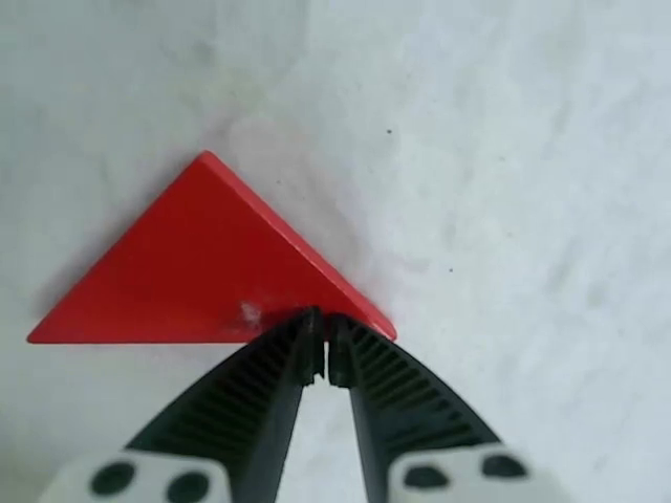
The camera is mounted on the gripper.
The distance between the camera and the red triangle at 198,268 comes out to 4.8 in.
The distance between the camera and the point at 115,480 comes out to 2.9 in.
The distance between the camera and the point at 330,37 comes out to 4.3 in.
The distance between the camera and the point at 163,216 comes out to 4.6 in.
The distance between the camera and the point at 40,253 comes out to 4.8 in.
